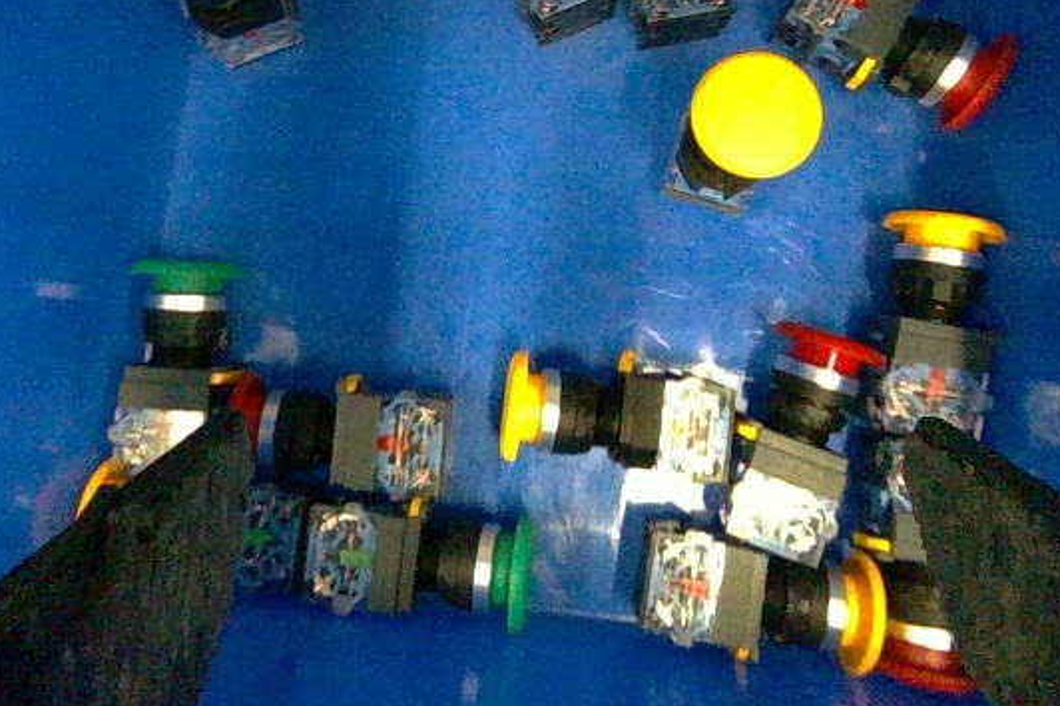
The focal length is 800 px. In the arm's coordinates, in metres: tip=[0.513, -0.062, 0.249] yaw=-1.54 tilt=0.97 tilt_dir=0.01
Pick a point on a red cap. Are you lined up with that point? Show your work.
Red cap: at (981, 78)
Where the gripper would land if lowered straight down: (496, 556)
Error right in the image ~ 0.159 m
Error up in the image ~ 0.149 m
Image right, in the arm's axes = (cos(yaw), sin(yaw)) = (cos(-1.54), sin(-1.54)) = (0.031, -1.000)
Image up, in the arm's axes = (-sin(yaw), cos(yaw)) = (1.000, 0.031)
Move = error right * image right + error up * image up = 0.159 * (0.031, -1.000) + 0.149 * (1.000, 0.031) = (0.154, -0.154) m
Target = tip + move = (0.513, -0.062) + (0.154, -0.154) = (0.667, -0.216) m
Distance to move = sqrt(0.154**2 + (-0.154)**2) = 0.218 m
Lined up (within 0.02 m)? 0.218 >= 0.02, so no
